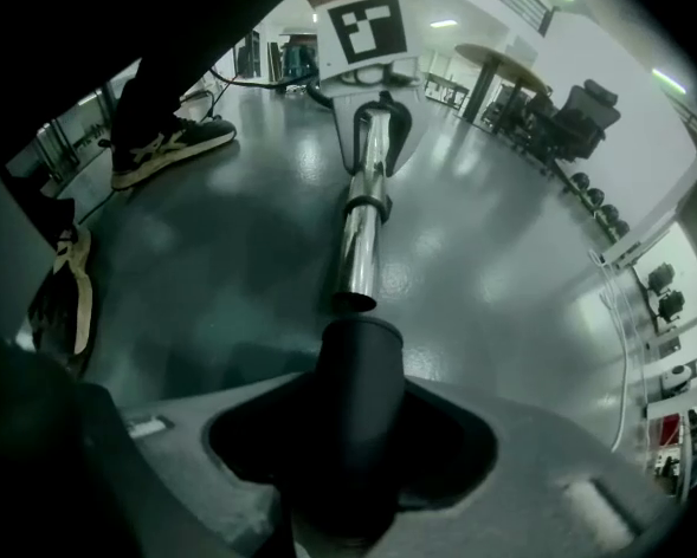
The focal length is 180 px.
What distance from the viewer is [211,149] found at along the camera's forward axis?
0.979 feet

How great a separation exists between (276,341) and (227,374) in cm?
4.6

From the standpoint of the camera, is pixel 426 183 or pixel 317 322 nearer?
pixel 317 322

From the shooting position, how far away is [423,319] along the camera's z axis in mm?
148

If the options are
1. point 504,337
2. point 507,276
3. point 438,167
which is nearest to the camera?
point 504,337

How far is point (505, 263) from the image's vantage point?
202 mm

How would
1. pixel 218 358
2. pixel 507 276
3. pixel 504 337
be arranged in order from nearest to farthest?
pixel 218 358 < pixel 504 337 < pixel 507 276

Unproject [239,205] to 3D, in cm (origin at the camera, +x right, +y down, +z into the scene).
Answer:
(-14.0, -9.6, 20.0)

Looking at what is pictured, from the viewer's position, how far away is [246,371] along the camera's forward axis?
11.3 centimetres

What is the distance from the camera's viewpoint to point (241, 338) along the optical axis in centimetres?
12.5

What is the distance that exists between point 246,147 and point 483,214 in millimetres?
481

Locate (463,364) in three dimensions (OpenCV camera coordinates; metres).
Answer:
(0.101, 0.075, 0.131)

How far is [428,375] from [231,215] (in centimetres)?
26.7

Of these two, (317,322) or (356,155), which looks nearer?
(317,322)

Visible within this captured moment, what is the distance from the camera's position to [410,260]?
180 mm

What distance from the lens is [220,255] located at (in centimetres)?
16.0

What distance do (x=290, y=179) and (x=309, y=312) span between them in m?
0.206

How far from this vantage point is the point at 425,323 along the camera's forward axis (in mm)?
147

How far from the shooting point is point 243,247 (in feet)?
0.549

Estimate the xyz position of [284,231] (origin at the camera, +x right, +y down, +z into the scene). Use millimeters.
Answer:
(-69, -52, 182)

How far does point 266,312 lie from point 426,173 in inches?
13.85

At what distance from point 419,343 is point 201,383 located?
0.179 metres
